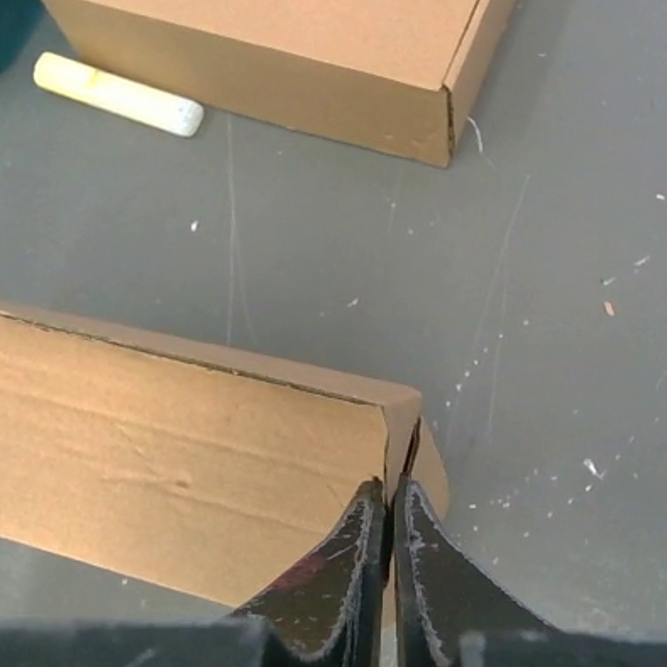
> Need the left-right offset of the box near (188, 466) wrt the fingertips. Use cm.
5.4 left
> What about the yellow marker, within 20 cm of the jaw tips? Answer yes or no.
No.
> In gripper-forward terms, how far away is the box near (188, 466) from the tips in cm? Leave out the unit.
2.0
